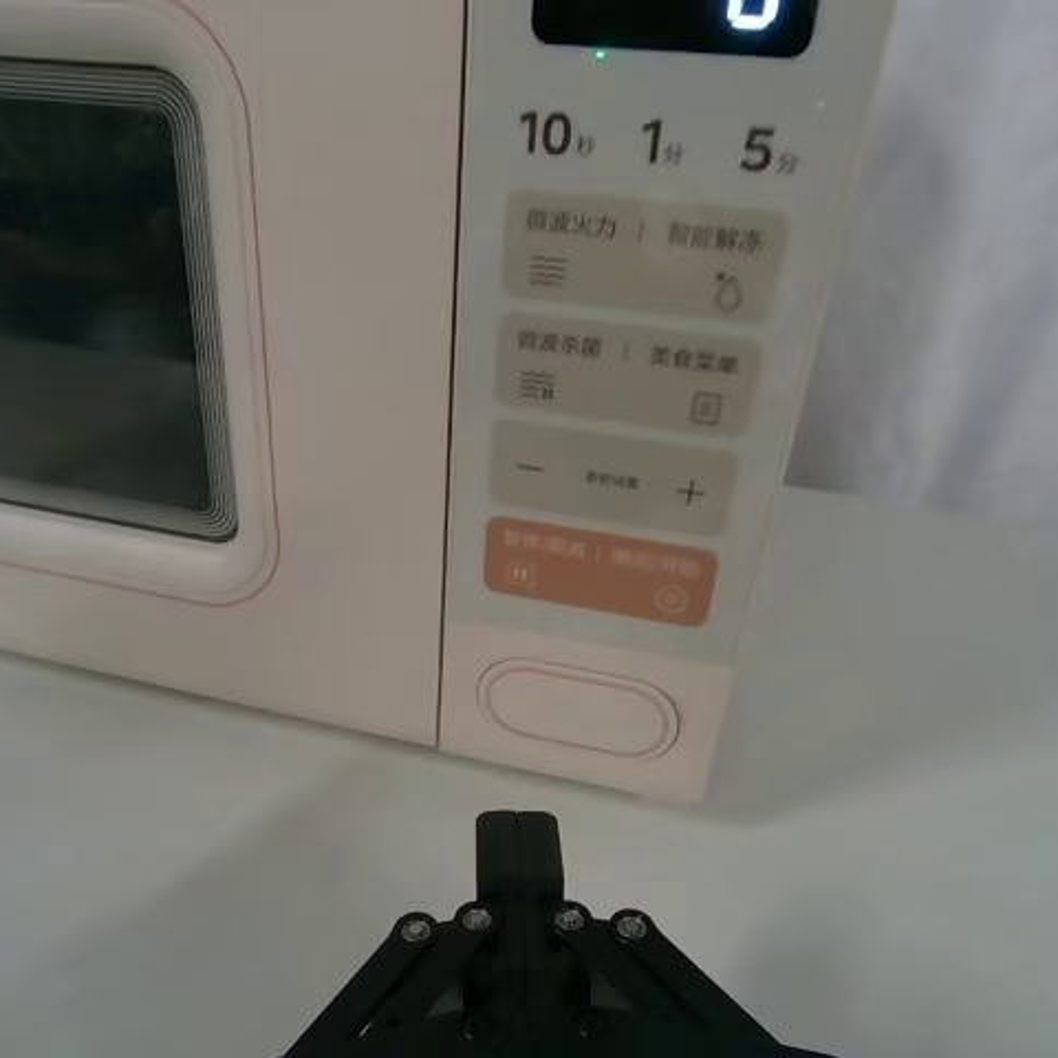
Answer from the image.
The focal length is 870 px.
Operator: Depth reading at the orange key (centimetres)?
Robot: 22.3 cm or so.
Operator: How long is the orange key please (centimetres)?
Robot: My estimate is 5.9 cm.
Operator: Next, the distance between the button @ x=578, y=710 and the orange key @ x=600, y=569. I need it in centimetres.
Robot: roughly 4.8 cm
Operator: I'd like the real length of the button, please. I need it in centimetres.
Robot: About 5.7 cm.
